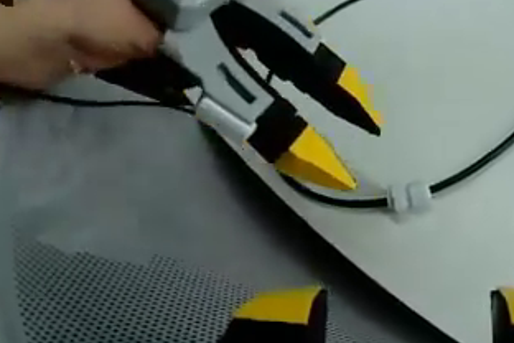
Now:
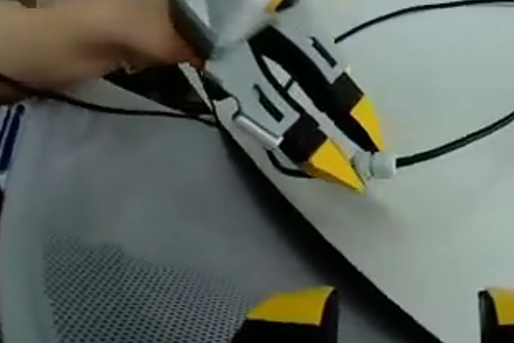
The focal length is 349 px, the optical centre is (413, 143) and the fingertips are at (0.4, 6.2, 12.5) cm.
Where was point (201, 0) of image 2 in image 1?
out of view
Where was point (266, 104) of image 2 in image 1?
[234, 85]
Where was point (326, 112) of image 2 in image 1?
[306, 90]
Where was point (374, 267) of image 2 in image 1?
[371, 262]
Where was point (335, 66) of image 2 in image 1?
[312, 38]
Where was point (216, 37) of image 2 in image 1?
out of view
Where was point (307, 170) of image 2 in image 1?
[288, 160]
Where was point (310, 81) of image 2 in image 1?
[286, 56]
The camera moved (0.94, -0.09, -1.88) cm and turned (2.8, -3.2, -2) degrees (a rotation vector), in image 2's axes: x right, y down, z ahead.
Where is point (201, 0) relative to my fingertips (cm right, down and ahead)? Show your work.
In image 1: out of view, so can't triangulate
Depth by eye ~ 13.6 cm
Right of the camera ~ -10.3 cm
Down from the camera ~ -6.9 cm
Offset = (right, down, depth) - fingertips = (-10.3, -6.9, 13.6) - (0.4, 6.2, 12.5) = (-10.7, -13.1, 1.1) cm
Between the fingers? no
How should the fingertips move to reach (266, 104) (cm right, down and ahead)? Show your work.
In image 1: (234, 85)
Lens distortion: too large to triangulate
Depth by eye ~ 19.1 cm
Right of the camera ~ -8.7 cm
Down from the camera ~ -2.3 cm
Offset = (right, down, depth) - fingertips = (-8.7, -2.3, 19.1) - (0.4, 6.2, 12.5) = (-9.1, -8.5, 6.6) cm
Between the fingers? no
